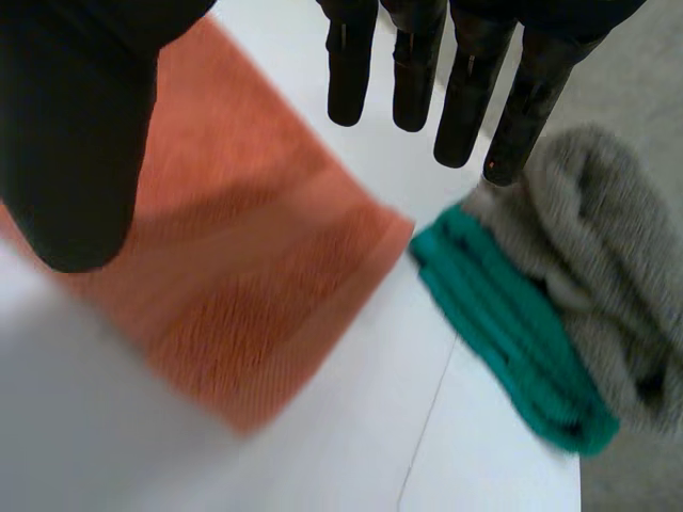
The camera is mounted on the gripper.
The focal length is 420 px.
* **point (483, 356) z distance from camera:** 28cm
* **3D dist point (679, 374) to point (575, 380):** 5cm
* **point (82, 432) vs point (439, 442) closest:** point (82, 432)
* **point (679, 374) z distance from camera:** 21cm
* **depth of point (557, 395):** 26cm
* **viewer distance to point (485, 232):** 26cm
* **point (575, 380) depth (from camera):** 25cm
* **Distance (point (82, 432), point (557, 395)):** 25cm
